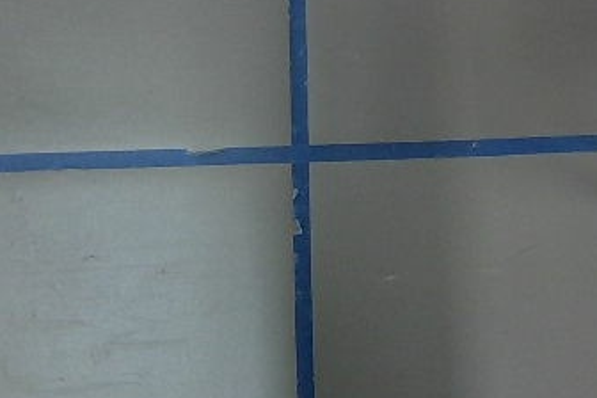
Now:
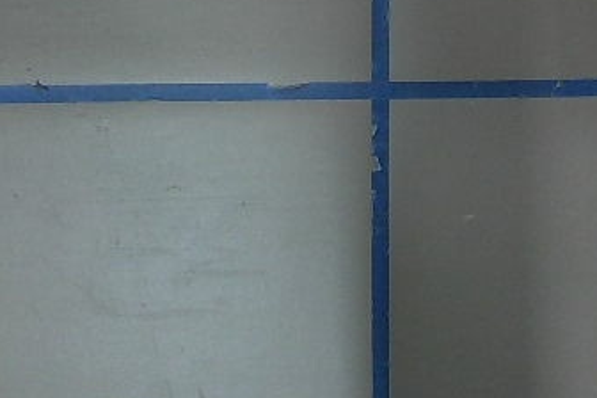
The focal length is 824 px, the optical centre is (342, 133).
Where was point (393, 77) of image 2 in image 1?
[313, 140]
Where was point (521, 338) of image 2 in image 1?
[446, 397]
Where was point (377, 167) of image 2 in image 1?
[299, 231]
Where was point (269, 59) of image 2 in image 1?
[188, 125]
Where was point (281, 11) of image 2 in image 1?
[199, 77]
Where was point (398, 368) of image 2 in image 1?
out of view
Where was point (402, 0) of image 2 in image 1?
[320, 65]
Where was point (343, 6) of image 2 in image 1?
[262, 71]
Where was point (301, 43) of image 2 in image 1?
[220, 108]
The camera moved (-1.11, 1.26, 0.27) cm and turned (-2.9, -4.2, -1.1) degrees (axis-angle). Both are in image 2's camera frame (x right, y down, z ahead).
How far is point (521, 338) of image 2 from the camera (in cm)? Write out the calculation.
In image 1: (446, 397)
Lens distortion: small
Without the rotation = (446, 397) rotated by (2.9, 4.2, 1.1) degrees = (501, 357)
Shift in x = 501 - 521 = -20 px
Pixels from centre = 501 - 342 = 159 px
Depth = (focal length · move right - pixels from centre · move ahead) / shift = (824 · (-1.11) - 159 · 0.27) / (-20) = (-914.64 - 42.93) / (-20) = -957.57 / (-20) = 47.9 cm
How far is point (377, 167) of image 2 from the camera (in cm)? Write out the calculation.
In image 1: (299, 231)
Lens distortion: small
Without the rotation = (299, 231) rotated by (2.9, 4.2, 1.1) degrees = (358, 189)
Shift in y = 189 - 167 = 22 px
Pixels from centre = 189 - 133 = 56 px
Depth = (focal length · move down - pixels from centre · move ahead) / shift = (824 · 1.26 - 56 · 0.27) / 22 = (1038.24 - 15.12) / 22 = 1023.12 / 22 = 46.5 cm
